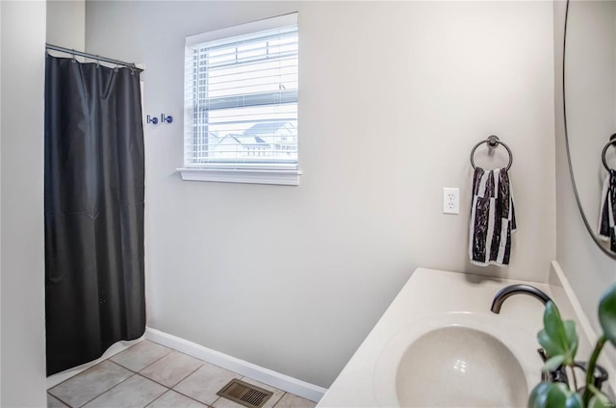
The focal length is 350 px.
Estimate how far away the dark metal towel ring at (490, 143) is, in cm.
152.4
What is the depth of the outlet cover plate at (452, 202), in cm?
164.9
